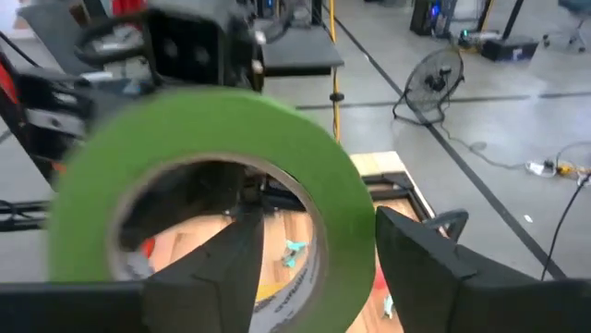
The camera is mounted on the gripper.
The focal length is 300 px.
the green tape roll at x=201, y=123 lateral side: left
